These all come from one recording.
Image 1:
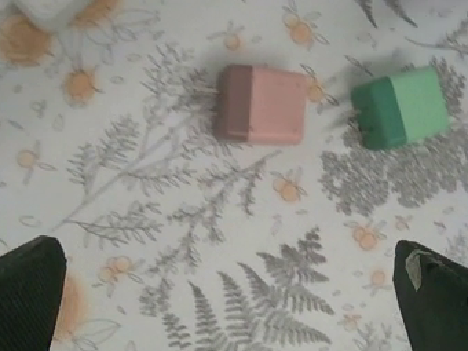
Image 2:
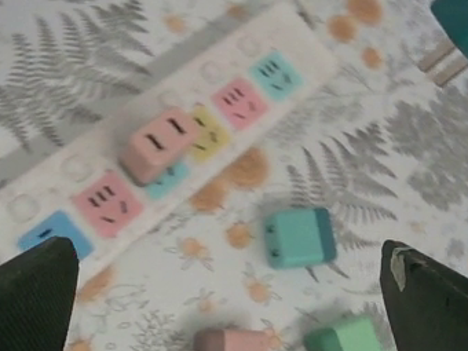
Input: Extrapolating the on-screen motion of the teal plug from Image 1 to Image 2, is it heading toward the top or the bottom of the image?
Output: The bottom
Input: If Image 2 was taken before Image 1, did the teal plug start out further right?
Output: No
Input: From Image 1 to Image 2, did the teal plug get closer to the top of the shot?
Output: No
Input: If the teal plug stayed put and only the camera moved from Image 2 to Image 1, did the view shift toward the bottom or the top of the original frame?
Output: The bottom
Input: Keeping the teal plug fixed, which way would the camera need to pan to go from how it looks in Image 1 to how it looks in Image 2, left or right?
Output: Right
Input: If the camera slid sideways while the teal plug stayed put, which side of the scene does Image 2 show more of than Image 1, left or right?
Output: Right
